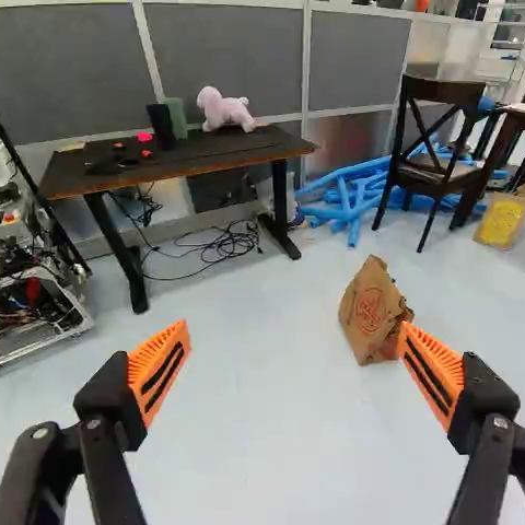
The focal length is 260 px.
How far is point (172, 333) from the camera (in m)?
0.157
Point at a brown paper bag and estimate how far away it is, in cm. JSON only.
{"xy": [373, 311], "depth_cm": 109.6}
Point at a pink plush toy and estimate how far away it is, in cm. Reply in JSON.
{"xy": [222, 109], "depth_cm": 138.2}
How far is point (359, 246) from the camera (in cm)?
174.4
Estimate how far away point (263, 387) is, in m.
1.014
